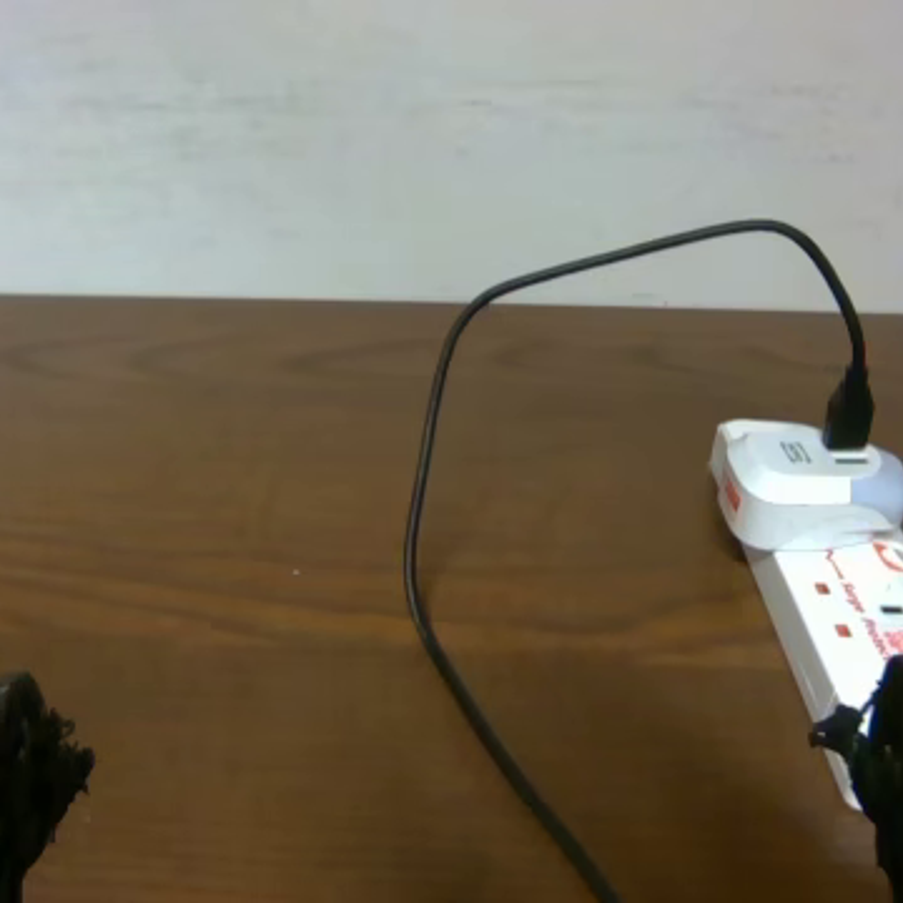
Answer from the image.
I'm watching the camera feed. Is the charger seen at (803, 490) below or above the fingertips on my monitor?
above
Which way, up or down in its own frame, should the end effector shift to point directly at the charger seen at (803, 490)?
down
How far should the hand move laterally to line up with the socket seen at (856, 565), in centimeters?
right by 16.0
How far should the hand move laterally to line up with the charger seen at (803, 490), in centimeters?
right by 13.9
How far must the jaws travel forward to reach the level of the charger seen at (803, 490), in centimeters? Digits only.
21.1
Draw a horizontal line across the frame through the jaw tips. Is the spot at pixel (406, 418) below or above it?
above
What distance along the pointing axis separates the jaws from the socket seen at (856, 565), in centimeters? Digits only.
19.8
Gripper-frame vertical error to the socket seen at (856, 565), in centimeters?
down by 10.2
